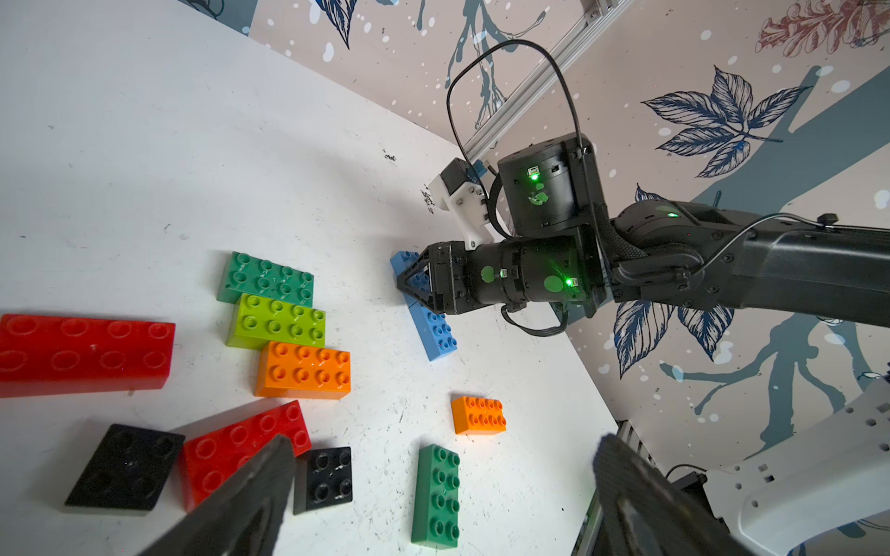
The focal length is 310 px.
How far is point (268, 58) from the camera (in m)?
0.430
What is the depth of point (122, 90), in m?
0.261
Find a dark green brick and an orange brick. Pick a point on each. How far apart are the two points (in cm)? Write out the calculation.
Dark green brick: at (437, 506), depth ≈ 24.3 cm
Orange brick: at (301, 371), depth ≈ 22.4 cm
Gap in the image plane ≈ 14.3 cm
Depth gap = 24.3 − 22.4 = 1.9 cm
Straight-line distance = √(gap in the image plane² + depth gap²) = √(14.3² + 1.9²) = 14.4 cm
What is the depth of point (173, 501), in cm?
16.5
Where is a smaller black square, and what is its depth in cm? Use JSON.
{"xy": [128, 470], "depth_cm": 14.6}
